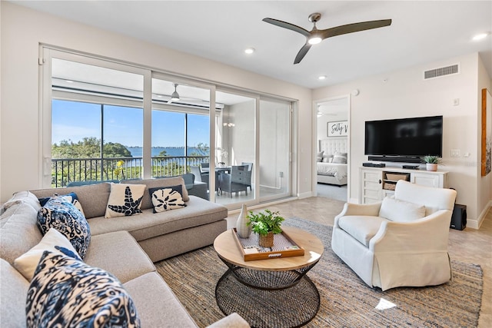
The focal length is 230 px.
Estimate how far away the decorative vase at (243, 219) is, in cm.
202.9
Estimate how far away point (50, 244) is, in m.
1.111
